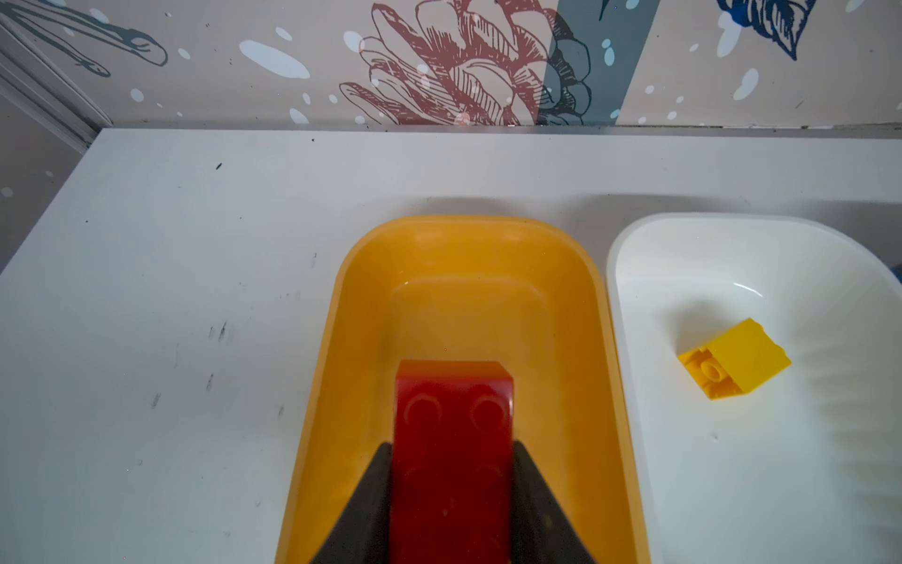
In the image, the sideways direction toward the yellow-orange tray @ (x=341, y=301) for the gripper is left.
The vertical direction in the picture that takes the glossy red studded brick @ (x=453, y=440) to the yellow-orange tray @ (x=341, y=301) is up.
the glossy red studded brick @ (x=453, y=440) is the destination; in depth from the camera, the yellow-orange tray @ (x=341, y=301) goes closer
